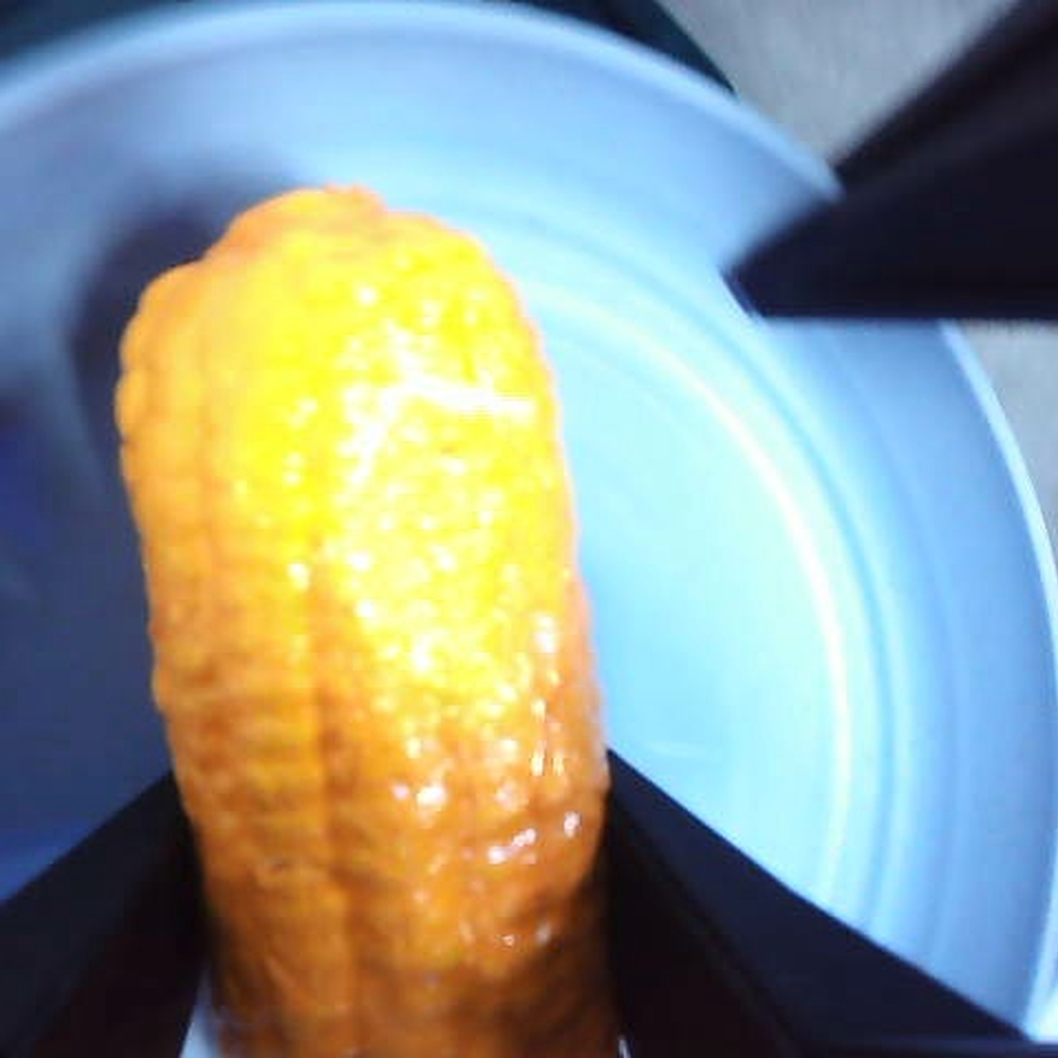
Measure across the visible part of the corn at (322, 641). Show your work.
Real size ~ 4.6 cm
Endpoints: (156, 665), (588, 604)
Size in the image = sqrt((588 - 156)**2 + (665 - 604)**2) = 436 px
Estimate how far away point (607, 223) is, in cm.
17.6
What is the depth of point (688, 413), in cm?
18.6
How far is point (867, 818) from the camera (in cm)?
18.8
